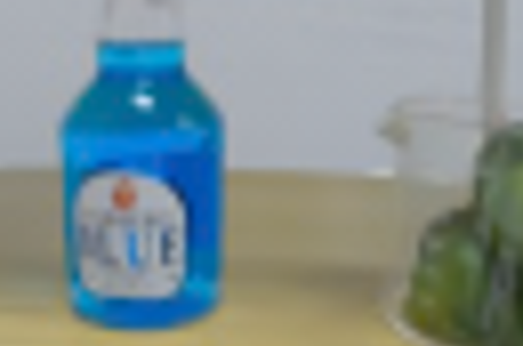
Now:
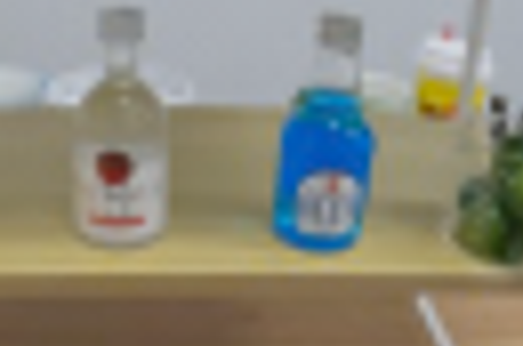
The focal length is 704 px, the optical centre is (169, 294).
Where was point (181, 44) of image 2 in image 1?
hidden
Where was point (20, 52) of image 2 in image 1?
hidden
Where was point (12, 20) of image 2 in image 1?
hidden
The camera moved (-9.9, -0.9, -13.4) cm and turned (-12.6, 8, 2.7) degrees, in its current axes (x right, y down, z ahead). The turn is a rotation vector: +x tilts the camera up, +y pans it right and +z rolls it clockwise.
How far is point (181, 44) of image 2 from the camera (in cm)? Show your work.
Same point in image 1: hidden, so can't triangulate
Depth: about 201.3 cm
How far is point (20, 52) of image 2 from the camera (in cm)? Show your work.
Same point in image 1: hidden, so can't triangulate
Depth: about 200.6 cm
